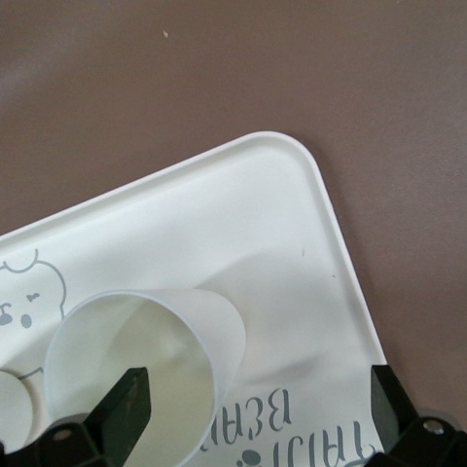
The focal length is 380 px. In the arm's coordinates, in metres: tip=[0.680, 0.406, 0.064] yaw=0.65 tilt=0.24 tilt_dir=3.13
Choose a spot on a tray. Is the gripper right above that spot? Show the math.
Tray: pixel (235, 223)
Going straight down, the gripper lands at: (285, 337)
Error right in the image ≈ -0.030 m
Error up in the image ≈ 0.069 m
Image right, in the arm's axes = (cos(yaw), sin(yaw)) = (cos(0.65), sin(0.65)) = (0.796, 0.605)
Image up, in the arm's axes = (-sin(yaw), cos(yaw)) = (-0.605, 0.796)
Move = error right × image right + error up × image up = -0.030 × (0.796, 0.605) + 0.069 × (-0.605, 0.796) = (-0.066, 0.037) m
New position = tip + move = (0.680, 0.406) + (-0.066, 0.037) = (0.614, 0.443) m
Length of the move = √((-0.066)² + 0.037²) = 0.076 m
Lined up (within 0.02 m)? 0.076 ≥ 0.02, so no
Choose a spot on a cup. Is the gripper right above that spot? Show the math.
Cup: pixel (190, 347)
Going straight down, the gripper lands at: (285, 337)
Error right in the image ≈ -0.058 m
Error up in the image ≈ -0.006 m
Image right, in the arm's axes = (cos(yaw), sin(yaw)) = (cos(0.65), sin(0.65)) = (0.796, 0.605)
Image up, in the arm's axes = (-sin(yaw), cos(yaw)) = (-0.605, 0.796)
Move = error right × image right + error up × image up = -0.058 × (0.796, 0.605) + (-0.006) × (-0.605, 0.796) = (-0.043, -0.040) m
New position = tip + move = (0.680, 0.406) + (-0.043, -0.040) = (0.637, 0.366) m
Length of the move = √((-0.043)² + (-0.040)²) = 0.059 m
Lined up (within 0.02 m)? 0.059 ≥ 0.02, so no
